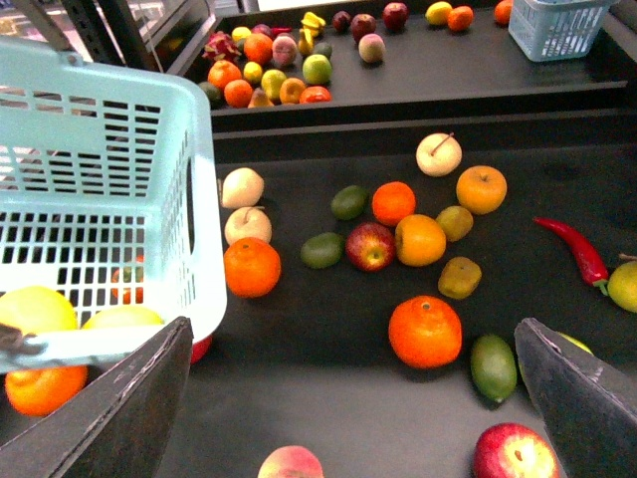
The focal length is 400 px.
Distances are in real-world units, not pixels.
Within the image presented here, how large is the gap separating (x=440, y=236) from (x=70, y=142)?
1.669 feet

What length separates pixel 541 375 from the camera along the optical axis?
0.295ft

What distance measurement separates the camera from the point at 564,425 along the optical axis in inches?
3.28

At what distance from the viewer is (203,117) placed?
391 mm

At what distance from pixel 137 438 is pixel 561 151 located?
3.073ft

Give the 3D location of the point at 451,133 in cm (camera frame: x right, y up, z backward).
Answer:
(25.8, 21.4, -76.6)

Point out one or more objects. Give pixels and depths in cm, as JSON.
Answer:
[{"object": "counter", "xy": [577, 164], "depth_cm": 77.6}]

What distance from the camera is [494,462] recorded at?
412mm

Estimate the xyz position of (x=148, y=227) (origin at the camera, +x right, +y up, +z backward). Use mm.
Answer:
(-223, 22, -519)

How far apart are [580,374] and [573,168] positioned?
844mm

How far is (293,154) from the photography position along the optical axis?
2.898 feet

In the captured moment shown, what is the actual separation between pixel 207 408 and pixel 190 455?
0.059m

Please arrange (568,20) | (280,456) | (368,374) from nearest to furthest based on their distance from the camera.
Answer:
(280,456) → (368,374) → (568,20)

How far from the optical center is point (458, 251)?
0.669 m

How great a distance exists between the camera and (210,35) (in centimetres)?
132.4

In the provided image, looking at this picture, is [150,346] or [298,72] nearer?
[150,346]

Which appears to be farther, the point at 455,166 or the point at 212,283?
the point at 455,166

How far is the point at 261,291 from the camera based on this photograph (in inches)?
24.36
